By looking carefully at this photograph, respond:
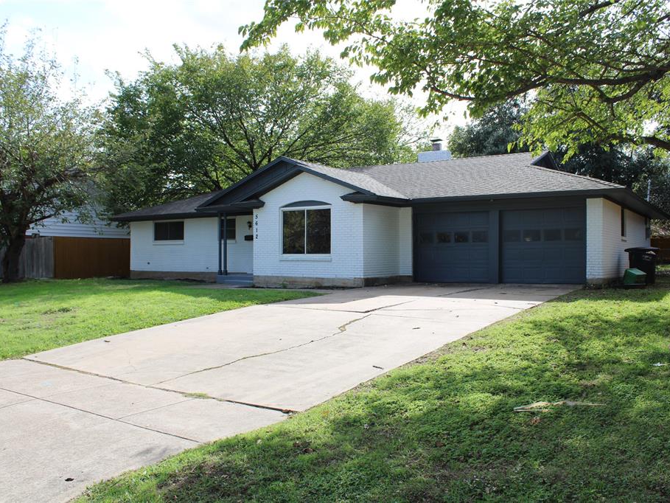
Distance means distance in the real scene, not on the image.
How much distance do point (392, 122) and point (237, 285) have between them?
51.3 feet

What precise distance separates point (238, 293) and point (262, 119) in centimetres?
1622

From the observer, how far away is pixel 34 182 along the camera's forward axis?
66.5ft

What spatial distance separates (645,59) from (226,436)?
819 cm

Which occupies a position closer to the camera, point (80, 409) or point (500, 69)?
point (80, 409)

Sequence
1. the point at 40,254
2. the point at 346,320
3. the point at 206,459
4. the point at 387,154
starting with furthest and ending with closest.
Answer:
the point at 387,154 → the point at 40,254 → the point at 346,320 → the point at 206,459

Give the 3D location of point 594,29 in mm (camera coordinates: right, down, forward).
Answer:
(3728, -3192, 8045)

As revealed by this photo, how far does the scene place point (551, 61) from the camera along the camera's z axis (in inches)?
302

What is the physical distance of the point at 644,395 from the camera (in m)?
4.63

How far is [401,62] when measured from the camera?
775 cm

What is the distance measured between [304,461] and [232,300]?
30.4 feet

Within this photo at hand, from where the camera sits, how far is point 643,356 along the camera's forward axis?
584cm

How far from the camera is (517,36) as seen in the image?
7641mm

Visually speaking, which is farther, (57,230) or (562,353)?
(57,230)

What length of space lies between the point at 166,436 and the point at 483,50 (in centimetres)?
624

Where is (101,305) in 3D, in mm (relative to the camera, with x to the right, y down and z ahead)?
(-5321, 1234, 12881)

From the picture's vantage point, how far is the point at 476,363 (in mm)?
6104

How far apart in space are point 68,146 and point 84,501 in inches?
745

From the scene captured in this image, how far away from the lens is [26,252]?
1000 inches

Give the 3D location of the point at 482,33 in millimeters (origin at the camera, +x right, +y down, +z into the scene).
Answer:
(2008, -2966, 7642)

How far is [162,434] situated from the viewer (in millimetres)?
4927

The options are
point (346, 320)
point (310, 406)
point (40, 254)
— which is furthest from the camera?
point (40, 254)

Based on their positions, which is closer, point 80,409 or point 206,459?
point 206,459
